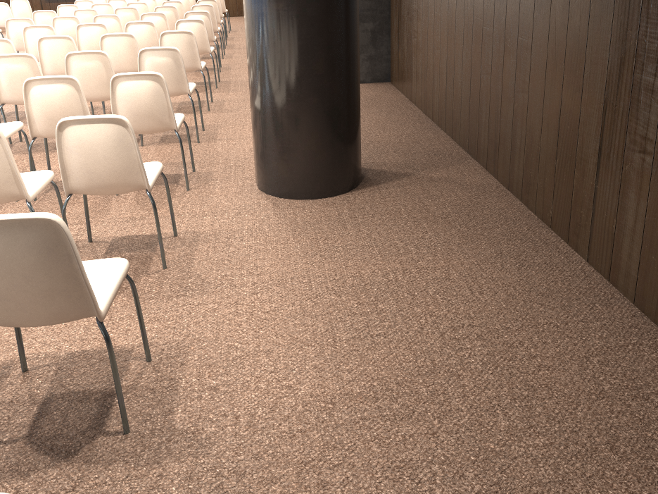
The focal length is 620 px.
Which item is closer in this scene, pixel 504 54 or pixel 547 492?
pixel 547 492

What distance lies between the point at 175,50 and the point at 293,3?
1.84 meters

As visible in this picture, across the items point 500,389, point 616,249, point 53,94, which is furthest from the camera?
point 53,94

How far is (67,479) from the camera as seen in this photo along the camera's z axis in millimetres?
2193

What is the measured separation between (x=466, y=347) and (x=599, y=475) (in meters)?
0.75

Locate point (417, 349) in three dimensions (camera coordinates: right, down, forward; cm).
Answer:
(38, 43, 275)

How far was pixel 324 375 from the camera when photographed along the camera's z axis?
262cm

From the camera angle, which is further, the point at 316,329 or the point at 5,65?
the point at 5,65

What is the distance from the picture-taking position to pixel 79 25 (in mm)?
7153

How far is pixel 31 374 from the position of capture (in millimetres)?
2686

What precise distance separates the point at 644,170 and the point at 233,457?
6.86 feet

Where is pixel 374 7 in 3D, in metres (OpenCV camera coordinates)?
(0.56, -2.97, 7.34)

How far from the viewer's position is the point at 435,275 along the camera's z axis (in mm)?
3298

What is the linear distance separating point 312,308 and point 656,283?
1.56 metres

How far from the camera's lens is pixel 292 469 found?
219cm

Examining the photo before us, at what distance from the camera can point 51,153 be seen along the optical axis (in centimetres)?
542

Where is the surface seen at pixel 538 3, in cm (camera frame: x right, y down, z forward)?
(126, -144, 351)

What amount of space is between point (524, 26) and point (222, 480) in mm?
3081

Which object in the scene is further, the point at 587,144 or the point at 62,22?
the point at 62,22

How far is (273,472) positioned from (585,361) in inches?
53.1

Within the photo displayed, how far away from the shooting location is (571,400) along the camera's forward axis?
2.44m

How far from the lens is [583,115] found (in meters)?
3.19

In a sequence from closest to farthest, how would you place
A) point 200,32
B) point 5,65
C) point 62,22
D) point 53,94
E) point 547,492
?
point 547,492 < point 53,94 < point 5,65 < point 200,32 < point 62,22
